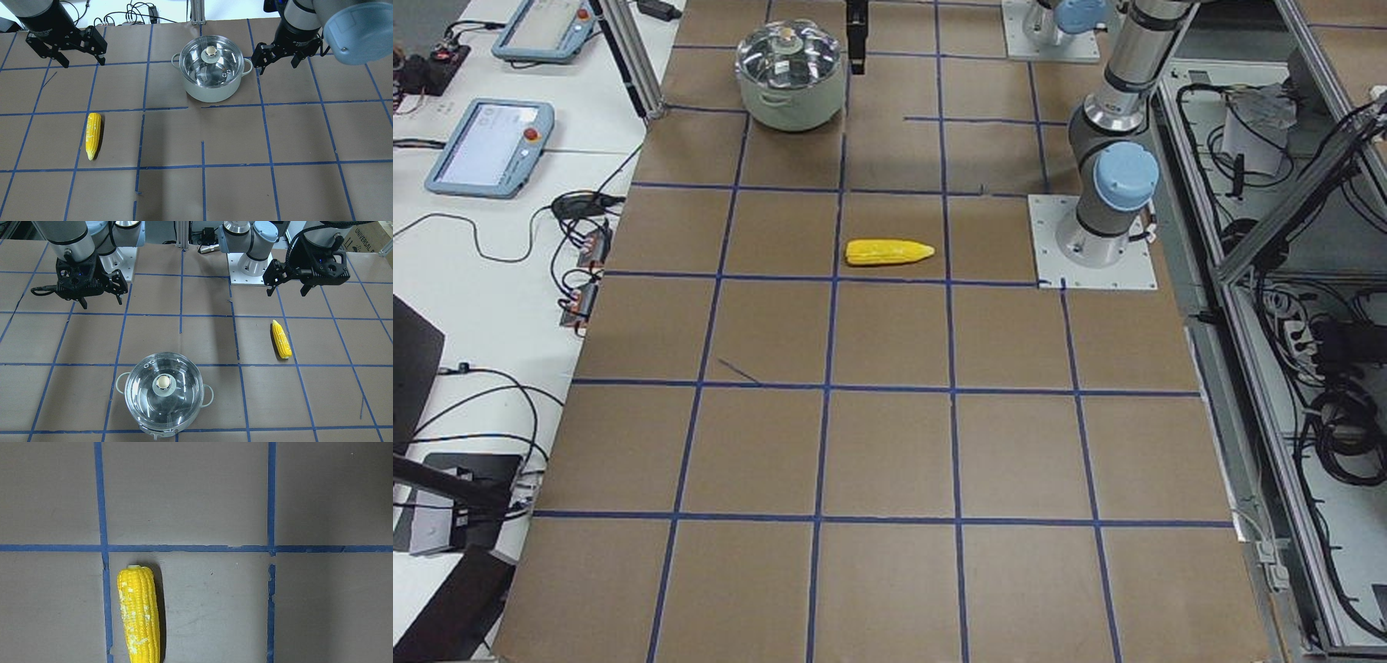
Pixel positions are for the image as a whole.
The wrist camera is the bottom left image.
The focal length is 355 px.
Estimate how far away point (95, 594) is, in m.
0.518
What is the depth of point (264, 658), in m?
0.531
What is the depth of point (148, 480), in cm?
49.2
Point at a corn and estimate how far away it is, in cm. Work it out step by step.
Location: (139, 628)
Edges: (124, 630), (159, 627)
Size in the image = √((159 - 124)² + (630 - 627)²) = 35 px
Actual size ≈ 4.7 cm
Depth = focal length × actual size / size in the image = 355 × 4.7 / 35 = 47.7 cm
